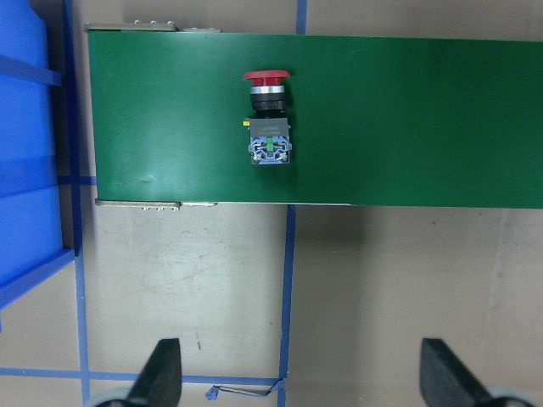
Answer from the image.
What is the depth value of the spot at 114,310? 46.3 cm
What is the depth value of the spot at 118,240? 44.7 cm
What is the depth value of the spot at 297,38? 34.5 cm
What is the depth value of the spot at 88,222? 44.3 cm
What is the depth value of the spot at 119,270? 45.4 cm
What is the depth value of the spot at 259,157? 34.4 cm
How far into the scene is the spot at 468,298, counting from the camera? 46.3 cm
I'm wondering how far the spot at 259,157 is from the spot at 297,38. 11.0 cm
